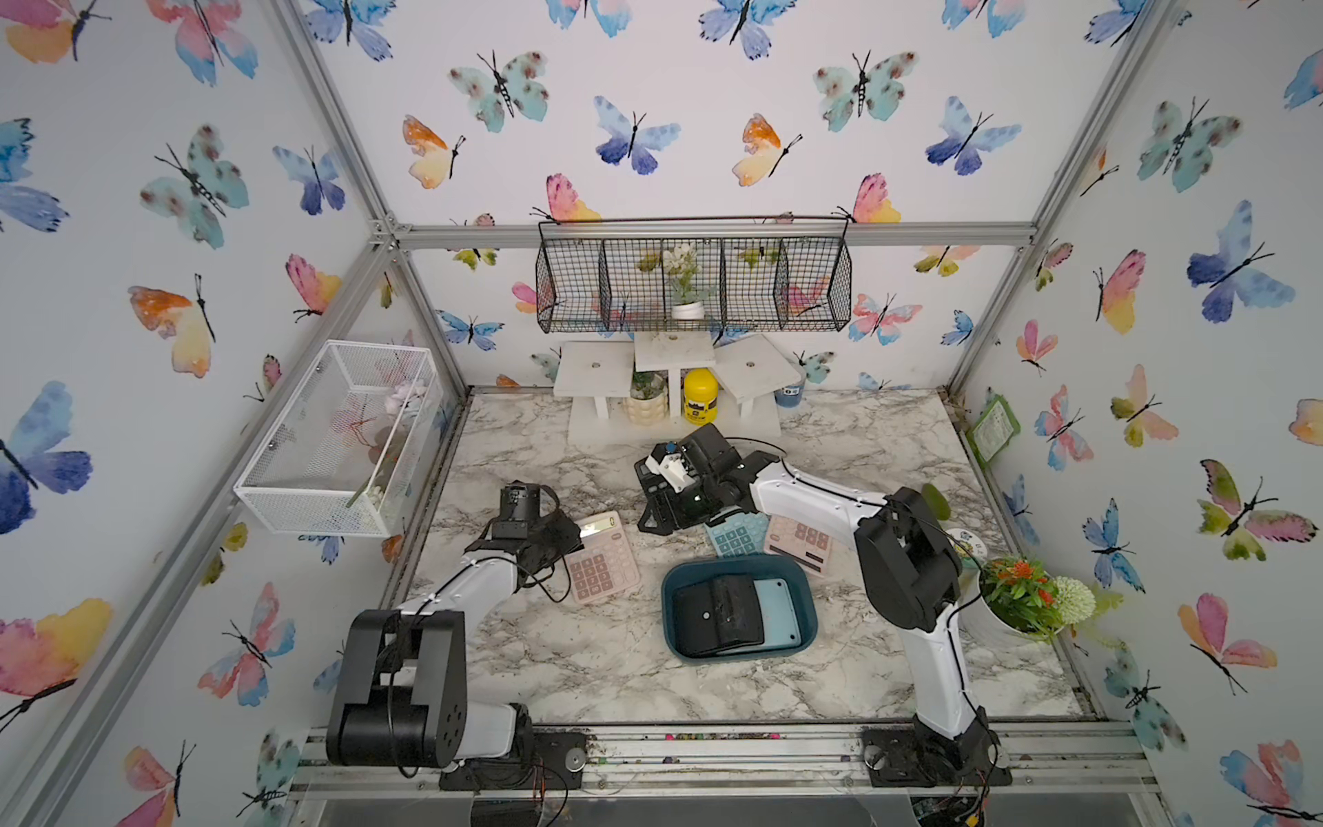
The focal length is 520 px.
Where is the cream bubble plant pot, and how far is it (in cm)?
(647, 403), 109.8 cm
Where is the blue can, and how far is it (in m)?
(790, 396), 1.169 m
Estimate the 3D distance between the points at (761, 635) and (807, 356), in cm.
63.5
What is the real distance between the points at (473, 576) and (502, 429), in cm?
64.3
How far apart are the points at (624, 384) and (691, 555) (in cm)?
35.3
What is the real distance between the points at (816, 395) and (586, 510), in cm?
59.7
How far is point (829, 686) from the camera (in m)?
0.824
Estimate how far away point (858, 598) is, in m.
0.915
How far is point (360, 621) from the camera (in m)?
0.456
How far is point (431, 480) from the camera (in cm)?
113.2
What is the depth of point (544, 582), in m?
0.763
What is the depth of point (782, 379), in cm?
104.8
